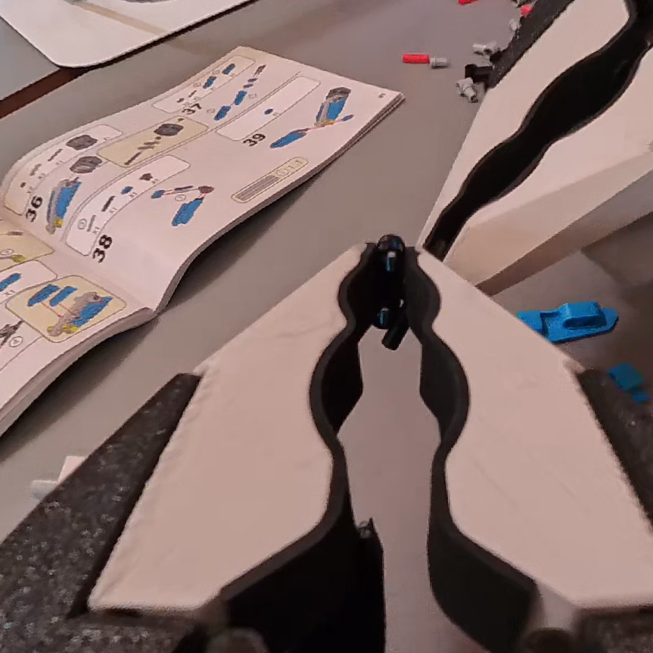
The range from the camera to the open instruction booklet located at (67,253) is 11.6 inches.
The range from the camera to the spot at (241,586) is 2.6 inches.
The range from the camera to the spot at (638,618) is 2.4 inches.
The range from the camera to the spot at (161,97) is 14.5 inches.
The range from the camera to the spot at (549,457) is 3.1 inches.
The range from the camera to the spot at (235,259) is 11.0 inches.
